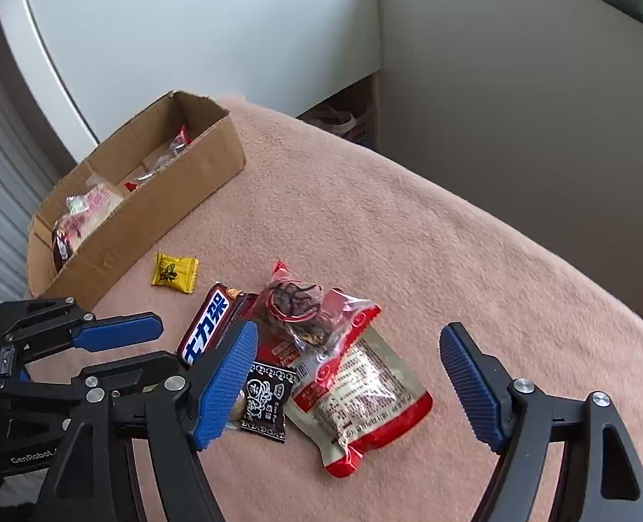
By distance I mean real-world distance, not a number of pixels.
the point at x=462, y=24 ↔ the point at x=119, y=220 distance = 62.6 cm
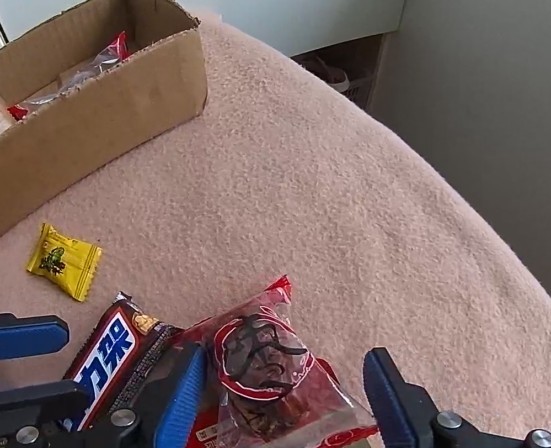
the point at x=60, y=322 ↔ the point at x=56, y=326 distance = 0.3 cm
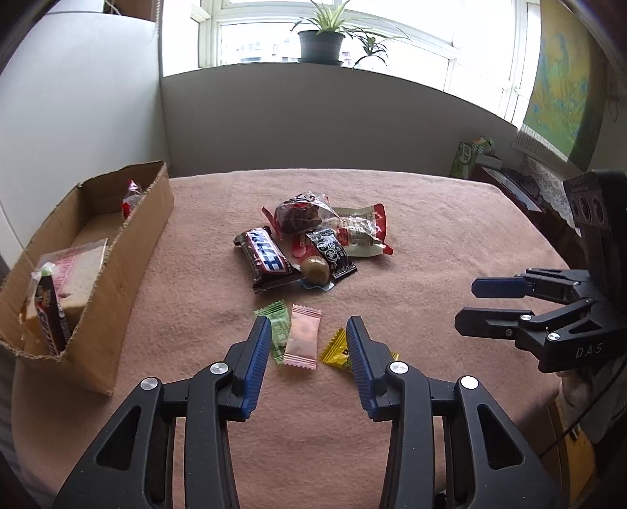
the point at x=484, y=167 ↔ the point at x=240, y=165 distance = 93.2 cm
